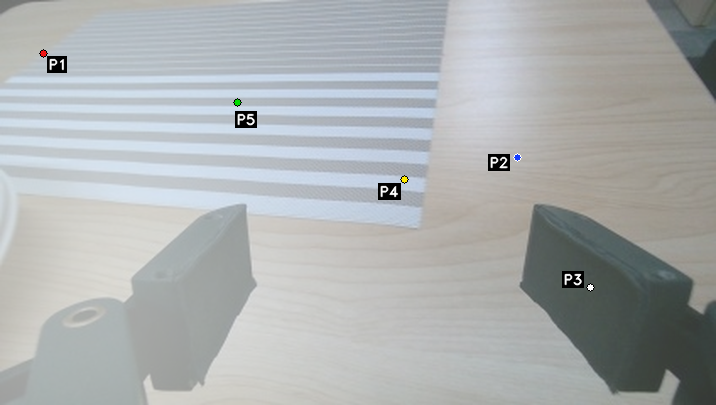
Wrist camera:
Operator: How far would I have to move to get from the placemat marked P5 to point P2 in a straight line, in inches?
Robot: 8.7 inches
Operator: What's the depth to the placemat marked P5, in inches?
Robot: 12.0 inches
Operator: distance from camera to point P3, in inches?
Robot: 2.9 inches
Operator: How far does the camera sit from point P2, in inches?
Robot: 8.9 inches
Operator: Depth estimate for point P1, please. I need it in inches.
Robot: 16.6 inches
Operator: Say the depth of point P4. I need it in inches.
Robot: 8.9 inches
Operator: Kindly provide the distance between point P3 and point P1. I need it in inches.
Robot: 22.5 inches
